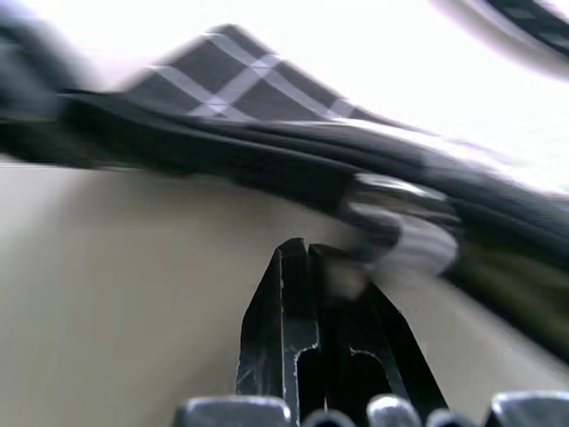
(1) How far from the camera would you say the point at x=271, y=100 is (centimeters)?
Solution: Somewhere near 15.3 cm.
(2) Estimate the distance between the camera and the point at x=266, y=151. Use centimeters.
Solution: 7.3 cm.
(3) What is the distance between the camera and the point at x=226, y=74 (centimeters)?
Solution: It's roughly 15.3 cm from the lens.
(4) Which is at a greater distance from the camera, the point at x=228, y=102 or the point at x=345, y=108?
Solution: The point at x=345, y=108 is farther.
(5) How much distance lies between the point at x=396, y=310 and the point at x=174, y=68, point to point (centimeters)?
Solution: It's about 12.9 cm.
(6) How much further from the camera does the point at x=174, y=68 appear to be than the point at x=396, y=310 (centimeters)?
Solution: About 7.5 cm further away.
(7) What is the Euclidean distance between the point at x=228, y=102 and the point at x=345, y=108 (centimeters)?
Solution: That's roughly 5.9 cm.
